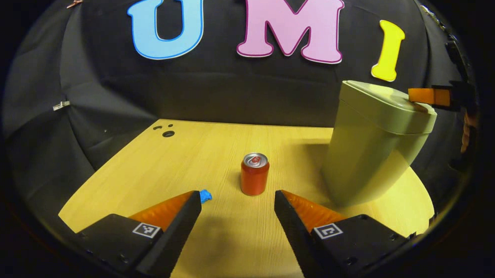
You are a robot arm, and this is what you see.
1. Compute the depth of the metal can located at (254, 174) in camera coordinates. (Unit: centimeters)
Approx. 31.7 cm.
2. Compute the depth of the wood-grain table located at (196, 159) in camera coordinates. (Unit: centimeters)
Approx. 48.5 cm.
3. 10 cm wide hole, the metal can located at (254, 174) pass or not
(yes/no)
Yes.
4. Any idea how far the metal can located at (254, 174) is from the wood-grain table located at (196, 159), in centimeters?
Approx. 23.6 cm.
